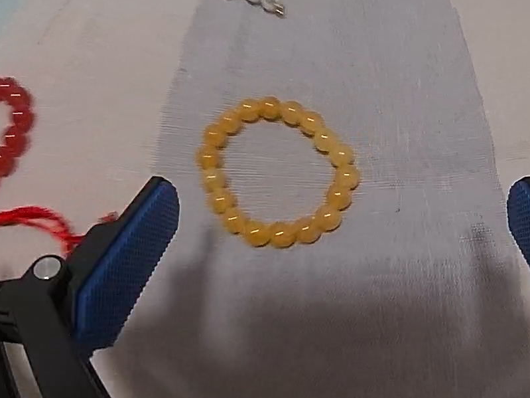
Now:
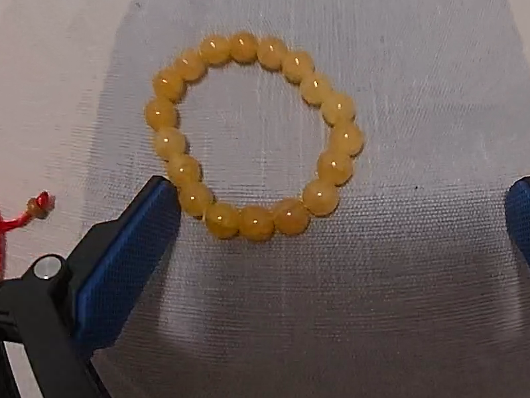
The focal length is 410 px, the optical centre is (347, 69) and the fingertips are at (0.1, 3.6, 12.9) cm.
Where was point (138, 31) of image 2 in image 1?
[186, 92]
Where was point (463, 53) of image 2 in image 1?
[436, 114]
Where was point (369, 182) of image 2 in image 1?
[363, 208]
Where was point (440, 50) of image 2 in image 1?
[418, 111]
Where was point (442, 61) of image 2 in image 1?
[420, 120]
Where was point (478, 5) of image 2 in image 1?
[451, 75]
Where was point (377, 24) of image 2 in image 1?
[371, 92]
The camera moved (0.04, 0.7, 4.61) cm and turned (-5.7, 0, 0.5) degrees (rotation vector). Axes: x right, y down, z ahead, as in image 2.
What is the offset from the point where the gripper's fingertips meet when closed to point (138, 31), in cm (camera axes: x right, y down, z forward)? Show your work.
In image 1: (186, 92)
Lens distortion: too large to triangulate
Depth by eye ~ 13.5 cm
Right of the camera ~ -7.6 cm
Down from the camera ~ -1.4 cm
Offset = (right, down, depth) - fingertips = (-7.6, -1.4, 13.5) - (0.1, 3.6, 12.9) = (-7.7, -5.0, 0.6) cm
If I closed now, would that point be between the fingertips? no
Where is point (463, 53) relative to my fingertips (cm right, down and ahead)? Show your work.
In image 1: (436, 114)
Lens distortion: small
With the camera's turn undone = (436, 114) rotated by (5.7, 0, -0.5) degrees = (436, 72)
Parallax in x = 436 - 463 = -27 px
Pixels from centre = 436 - 347 = 89 px
Depth = (focal length * move right - pixels from centre * move ahead) / parallax = (410 * 0.04 - 89 * 4.61) / (-27) = (16.4 - 410.29) / (-27) = -393.89 / (-27) = 14.6 cm
Right of the camera = (x - centre x) * depth / focal length = (463 - 347) * 14.6 / 410 = 4.1 cm
Down from the camera = (y - centre y) * depth / focal length = (53 - 69) * 14.6 / 410 = -0.6 cm
Offset = (right, down, depth) - fingertips = (4.1, -0.6, 14.6) - (0.1, 3.6, 12.9) = (4.0, -4.2, 1.7) cm
If I closed now, would that point be between the fingertips? no
